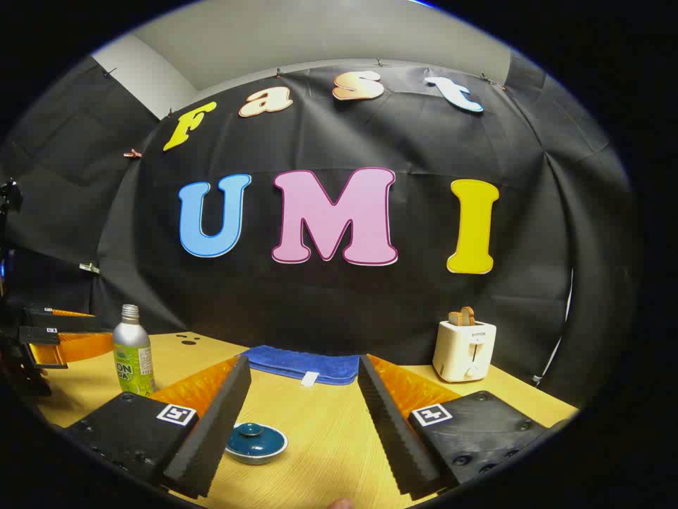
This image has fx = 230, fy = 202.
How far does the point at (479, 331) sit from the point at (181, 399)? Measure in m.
Approx. 0.584m.

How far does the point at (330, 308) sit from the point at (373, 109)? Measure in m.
Approx. 0.891m.

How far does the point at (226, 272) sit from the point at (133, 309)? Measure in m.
Approx. 0.553m.

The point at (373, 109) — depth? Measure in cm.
Approx. 75.4cm.

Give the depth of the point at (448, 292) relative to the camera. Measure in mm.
Approx. 654mm.

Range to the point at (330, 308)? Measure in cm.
Approx. 72.9cm.

